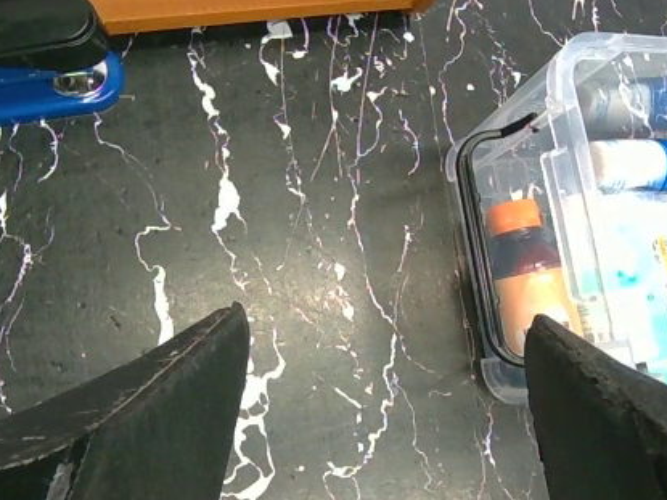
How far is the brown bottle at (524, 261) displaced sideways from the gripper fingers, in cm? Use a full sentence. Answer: The side-to-side move that centers the gripper on the brown bottle at (524, 261) is 7.2 centimeters to the right.
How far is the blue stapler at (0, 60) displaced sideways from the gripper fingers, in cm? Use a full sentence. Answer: The side-to-side move that centers the gripper on the blue stapler at (0, 60) is 15.6 centimeters to the left.
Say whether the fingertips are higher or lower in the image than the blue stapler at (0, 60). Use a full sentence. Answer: In the image, the fingertips appear lower than the blue stapler at (0, 60).
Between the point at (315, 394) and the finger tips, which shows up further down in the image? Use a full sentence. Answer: In the image, the point at (315, 394) appears further down.
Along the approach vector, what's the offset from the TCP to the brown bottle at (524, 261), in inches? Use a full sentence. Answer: Only counting the approach direction, the brown bottle at (524, 261) is forward of the fingertip plane by 5.0 inches.
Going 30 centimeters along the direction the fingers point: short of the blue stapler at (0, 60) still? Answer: No
